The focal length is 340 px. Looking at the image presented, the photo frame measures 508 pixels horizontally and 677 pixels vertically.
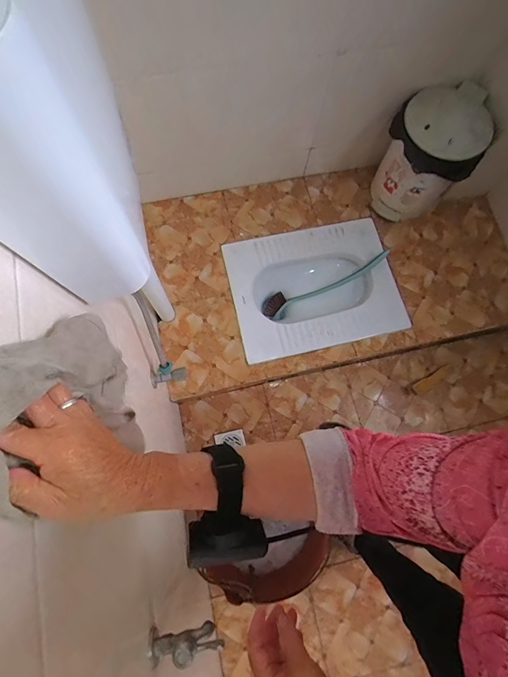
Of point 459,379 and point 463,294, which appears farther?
point 459,379

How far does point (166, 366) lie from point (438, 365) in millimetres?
972

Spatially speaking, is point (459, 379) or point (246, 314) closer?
point (246, 314)

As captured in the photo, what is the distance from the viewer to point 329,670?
1.003 metres

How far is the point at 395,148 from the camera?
993 millimetres

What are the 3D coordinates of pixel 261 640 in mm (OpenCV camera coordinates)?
(8, 327, 369)

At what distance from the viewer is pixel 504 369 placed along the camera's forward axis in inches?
47.88

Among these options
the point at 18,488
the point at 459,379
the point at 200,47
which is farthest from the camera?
the point at 459,379

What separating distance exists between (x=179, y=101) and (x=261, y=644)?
1428mm

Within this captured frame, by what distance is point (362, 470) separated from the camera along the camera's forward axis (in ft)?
0.952

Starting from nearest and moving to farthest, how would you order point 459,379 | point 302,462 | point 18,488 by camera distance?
point 18,488 < point 302,462 < point 459,379

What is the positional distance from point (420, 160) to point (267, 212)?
50.2 centimetres

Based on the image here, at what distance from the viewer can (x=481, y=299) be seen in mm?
1119

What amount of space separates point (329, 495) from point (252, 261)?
3.260 ft

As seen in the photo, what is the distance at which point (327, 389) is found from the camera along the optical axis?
4.010ft

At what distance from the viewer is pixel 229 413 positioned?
3.884ft

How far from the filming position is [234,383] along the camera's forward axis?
3.480 feet

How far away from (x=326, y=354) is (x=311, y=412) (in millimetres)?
230

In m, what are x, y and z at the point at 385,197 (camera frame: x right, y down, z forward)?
(0.452, -0.484, 1.167)

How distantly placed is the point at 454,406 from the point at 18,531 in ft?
4.235

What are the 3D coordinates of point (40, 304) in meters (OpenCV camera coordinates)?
(-0.238, -0.038, 0.379)

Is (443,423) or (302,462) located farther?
(443,423)

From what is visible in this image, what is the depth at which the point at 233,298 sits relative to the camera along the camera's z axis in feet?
3.747
